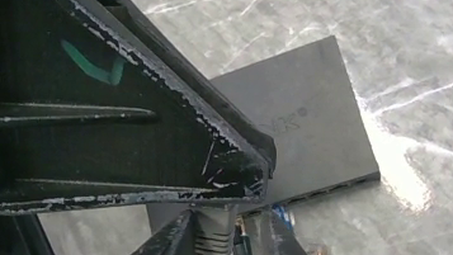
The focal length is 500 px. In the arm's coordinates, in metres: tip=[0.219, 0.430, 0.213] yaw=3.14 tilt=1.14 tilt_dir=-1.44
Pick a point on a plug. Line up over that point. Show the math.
Plug: pixel (212, 241)
Going straight down, the gripper lands at: (225, 222)
Offset right in the image ≈ -0.005 m
Offset up in the image ≈ -0.005 m
Image right, in the arm's axes = (cos(yaw), sin(yaw)) = (cos(3.14), sin(3.14)) = (-1.000, 0.002)
Image up, in the arm's axes = (-sin(yaw), cos(yaw)) = (-0.002, -1.000)
Move = offset right · image right + offset up · image up = -0.005 · (-1.000, 0.002) + (-0.005) · (-0.002, -1.000) = (0.005, 0.005) m
Goal = tip + move = (0.219, 0.430) + (0.005, 0.005) = (0.224, 0.435) m
Length of the move = √(0.005² + 0.005²) = 0.007 m
Lined up already (within 0.02 m)? 0.007 < 0.02, so yes
